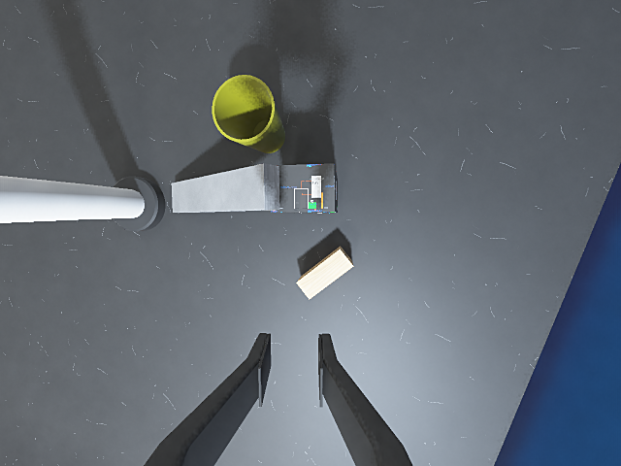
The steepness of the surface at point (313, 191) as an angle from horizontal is 0 deg.
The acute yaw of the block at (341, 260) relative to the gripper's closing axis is 39 deg.
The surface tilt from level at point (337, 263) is 0 deg.
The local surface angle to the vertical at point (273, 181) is 33 deg.
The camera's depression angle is 82 deg.
